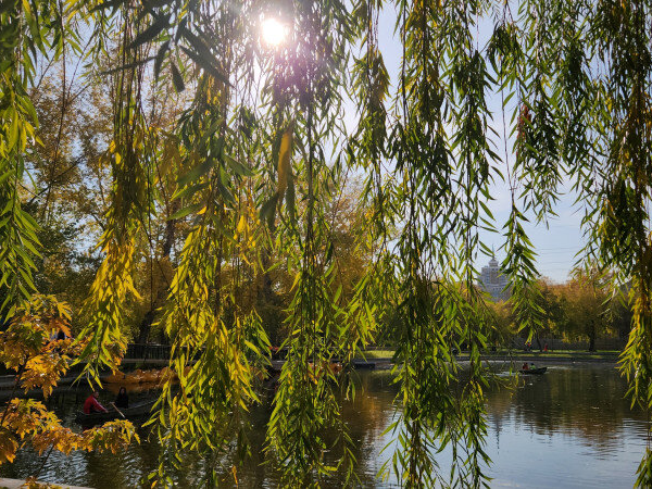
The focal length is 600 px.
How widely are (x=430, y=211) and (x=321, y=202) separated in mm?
535

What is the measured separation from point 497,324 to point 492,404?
17.0 metres

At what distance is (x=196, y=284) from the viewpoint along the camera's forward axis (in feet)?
7.32

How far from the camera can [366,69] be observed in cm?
261

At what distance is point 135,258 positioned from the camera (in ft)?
7.15

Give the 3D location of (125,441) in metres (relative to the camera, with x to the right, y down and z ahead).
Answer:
(-1.76, 1.74, 5.40)

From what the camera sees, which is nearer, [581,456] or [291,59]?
[291,59]

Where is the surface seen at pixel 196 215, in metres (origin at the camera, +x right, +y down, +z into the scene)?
(-0.49, -0.11, 2.31)

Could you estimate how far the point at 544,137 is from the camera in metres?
3.13

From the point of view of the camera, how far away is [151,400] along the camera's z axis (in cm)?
1525

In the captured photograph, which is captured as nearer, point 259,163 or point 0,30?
point 0,30

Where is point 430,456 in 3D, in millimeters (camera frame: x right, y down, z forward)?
(444, 899, 2502)

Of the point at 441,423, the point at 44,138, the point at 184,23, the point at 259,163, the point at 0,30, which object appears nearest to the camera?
the point at 184,23

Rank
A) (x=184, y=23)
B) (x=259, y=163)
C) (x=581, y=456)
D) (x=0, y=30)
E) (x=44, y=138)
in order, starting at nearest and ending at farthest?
1. (x=184, y=23)
2. (x=0, y=30)
3. (x=259, y=163)
4. (x=581, y=456)
5. (x=44, y=138)

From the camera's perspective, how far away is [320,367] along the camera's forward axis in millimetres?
2614

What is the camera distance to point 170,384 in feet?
7.56

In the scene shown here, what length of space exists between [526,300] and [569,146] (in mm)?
929

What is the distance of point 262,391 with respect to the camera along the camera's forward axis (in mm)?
2787

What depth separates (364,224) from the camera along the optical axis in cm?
300

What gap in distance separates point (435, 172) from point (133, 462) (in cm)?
982

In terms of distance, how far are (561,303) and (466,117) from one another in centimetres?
4841

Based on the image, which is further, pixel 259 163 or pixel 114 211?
pixel 259 163

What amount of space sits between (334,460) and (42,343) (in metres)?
6.78
